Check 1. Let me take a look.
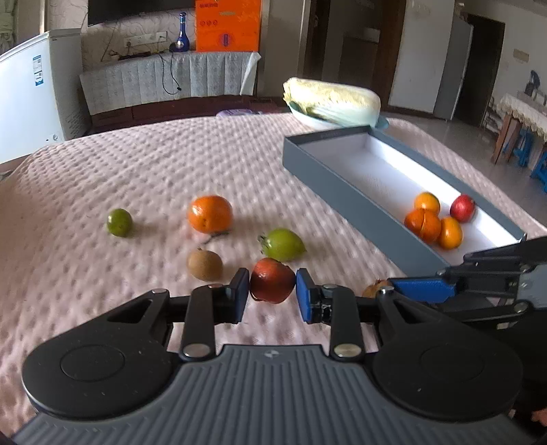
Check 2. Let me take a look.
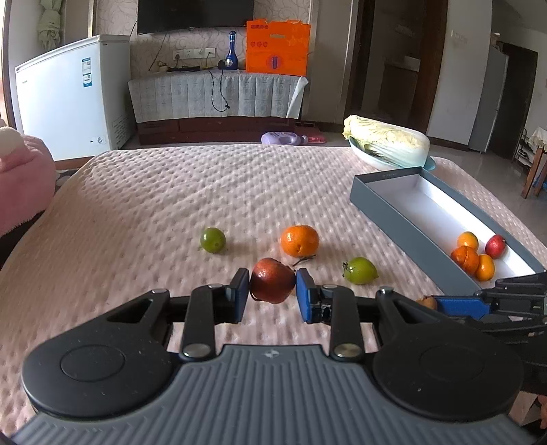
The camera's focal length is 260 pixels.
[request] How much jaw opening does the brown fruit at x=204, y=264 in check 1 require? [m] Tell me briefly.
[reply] 0.030 metres or so.
